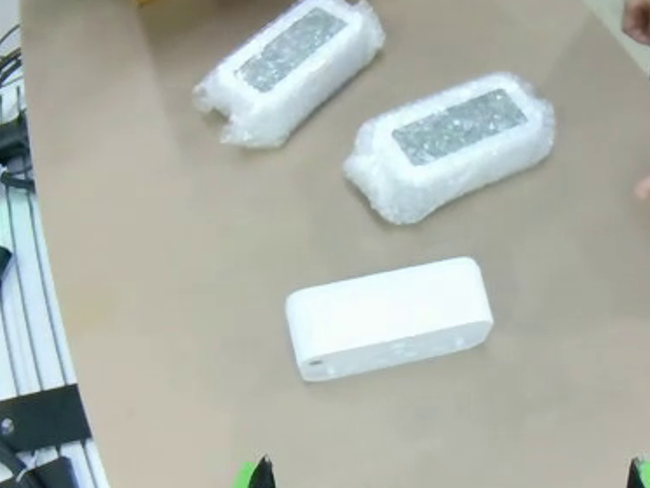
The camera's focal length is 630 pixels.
**Question:** Estimate the distance between the camera and the spot at pixel (330, 474).
(a) 8 in
(b) 17 in
**Answer:** b

**Question:** Please report the distance between the lens and the spot at pixel (345, 199).
(a) 13 in
(b) 20 in
(c) 5 in
(d) 8 in
**Answer:** b

**Question:** Guess how far the bare clock at (389, 316) is from the lens.
(a) 6 in
(b) 16 in
(c) 10 in
(d) 26 in
**Answer:** b

**Question:** Please report the distance between the lens and the spot at pixel (372, 264).
(a) 19 in
(b) 36 in
(c) 66 in
**Answer:** a

**Question:** Depth of the spot at pixel (194, 70) from the viewer?
(a) 23 in
(b) 13 in
**Answer:** a

**Question:** Along the viewing direction, how far away is the spot at pixel (602, 86)?
(a) 11 in
(b) 22 in
**Answer:** b

**Question:** Give the depth of the spot at pixel (436, 42) relative to the camera.
(a) 15 in
(b) 23 in
**Answer:** b

